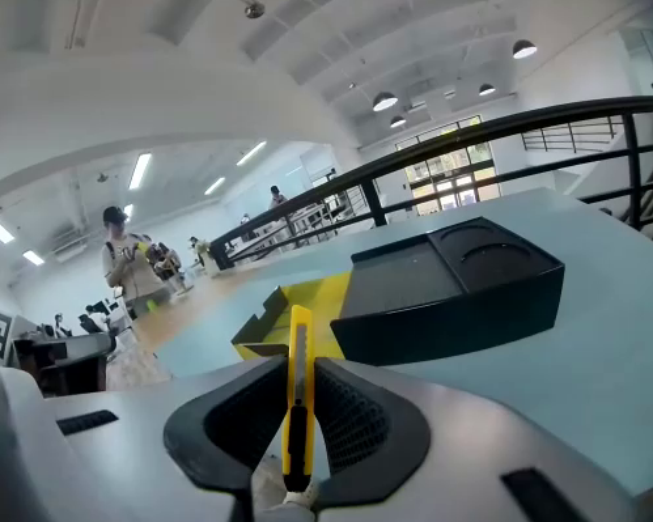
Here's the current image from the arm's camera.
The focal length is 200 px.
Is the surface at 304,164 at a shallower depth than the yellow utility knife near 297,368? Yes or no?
No

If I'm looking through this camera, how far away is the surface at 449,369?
I'd say 18.0 cm.

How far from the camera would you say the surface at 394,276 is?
The depth is 28.0 cm.

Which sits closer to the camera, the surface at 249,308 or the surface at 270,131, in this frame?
The surface at 249,308, it seems.

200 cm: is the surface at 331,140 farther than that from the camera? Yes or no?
Yes

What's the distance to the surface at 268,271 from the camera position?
91.2 cm, roughly.

